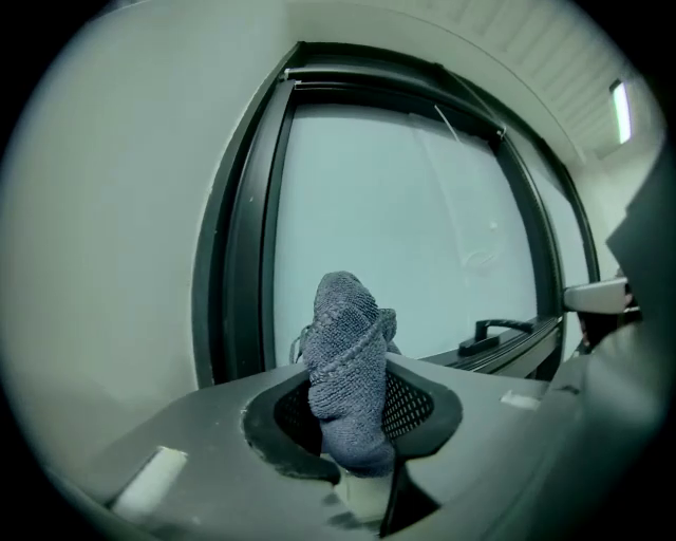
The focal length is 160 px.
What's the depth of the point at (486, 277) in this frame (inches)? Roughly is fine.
Around 12 in.
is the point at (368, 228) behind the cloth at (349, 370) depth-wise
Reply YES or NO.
YES.
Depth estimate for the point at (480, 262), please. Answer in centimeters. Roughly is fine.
Around 32 cm.
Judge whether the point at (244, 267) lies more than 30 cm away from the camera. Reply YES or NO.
NO.
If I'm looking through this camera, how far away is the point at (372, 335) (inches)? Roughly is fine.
Around 3 in.
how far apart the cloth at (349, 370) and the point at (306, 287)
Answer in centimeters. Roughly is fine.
Around 22 cm.
